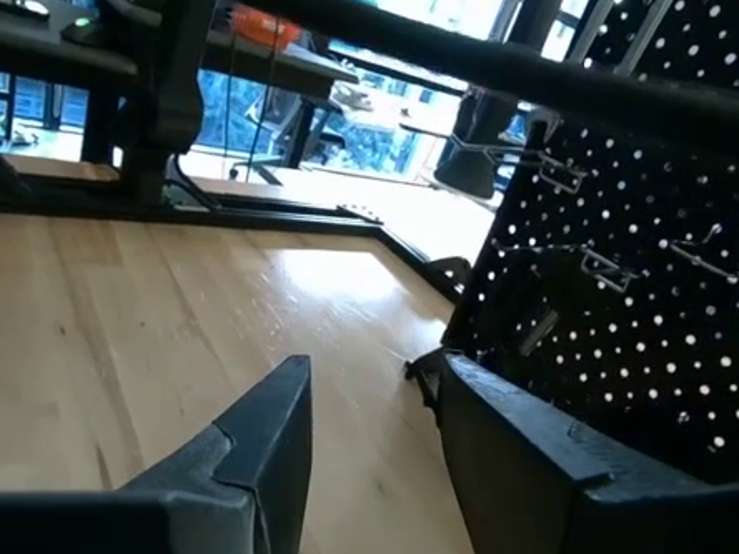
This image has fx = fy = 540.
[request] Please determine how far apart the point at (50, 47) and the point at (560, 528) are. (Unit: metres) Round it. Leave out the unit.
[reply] 0.98
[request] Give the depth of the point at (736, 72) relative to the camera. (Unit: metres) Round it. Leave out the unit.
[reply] 0.37
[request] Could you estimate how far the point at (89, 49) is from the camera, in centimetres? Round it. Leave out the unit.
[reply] 85
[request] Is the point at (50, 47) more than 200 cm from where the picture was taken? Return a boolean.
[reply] False
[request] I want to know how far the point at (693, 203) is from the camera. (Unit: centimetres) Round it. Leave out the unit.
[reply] 40
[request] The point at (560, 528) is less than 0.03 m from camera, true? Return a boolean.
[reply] False
